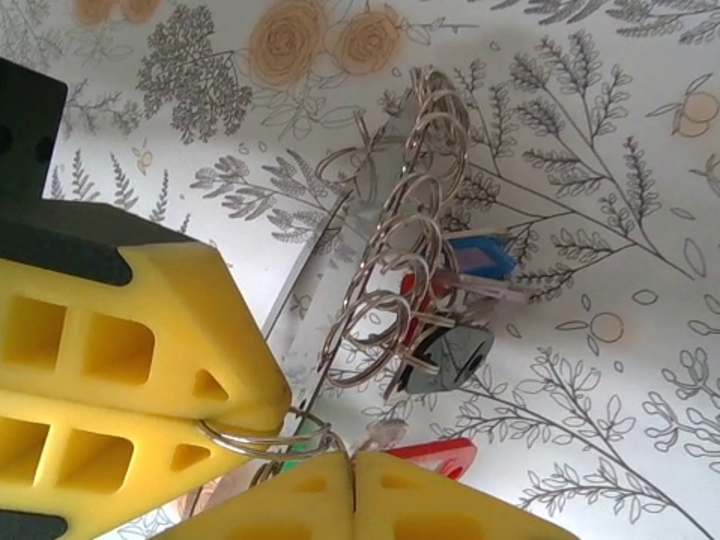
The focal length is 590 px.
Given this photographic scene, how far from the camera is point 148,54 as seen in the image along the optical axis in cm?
29.4

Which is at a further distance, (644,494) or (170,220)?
(170,220)

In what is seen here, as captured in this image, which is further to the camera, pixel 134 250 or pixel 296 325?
pixel 296 325

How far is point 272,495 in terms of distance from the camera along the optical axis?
76 mm

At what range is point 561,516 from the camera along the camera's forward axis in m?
0.178

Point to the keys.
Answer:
(459, 346)

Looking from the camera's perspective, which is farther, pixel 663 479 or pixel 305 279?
pixel 305 279

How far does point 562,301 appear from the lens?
0.184 metres

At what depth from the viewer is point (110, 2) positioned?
315 mm

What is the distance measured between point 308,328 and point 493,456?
8.2 centimetres

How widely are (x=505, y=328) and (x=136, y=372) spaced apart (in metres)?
0.128

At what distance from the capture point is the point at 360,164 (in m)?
0.225

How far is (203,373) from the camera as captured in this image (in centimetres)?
9.6

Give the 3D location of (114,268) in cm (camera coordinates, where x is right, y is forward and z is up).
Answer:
(-3.7, 8.9, 0.0)

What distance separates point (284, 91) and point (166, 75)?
0.077m

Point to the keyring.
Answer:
(403,220)

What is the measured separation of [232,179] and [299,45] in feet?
0.211

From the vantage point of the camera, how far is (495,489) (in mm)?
188

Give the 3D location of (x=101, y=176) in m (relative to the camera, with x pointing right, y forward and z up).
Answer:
(-0.135, 0.300, 0.048)
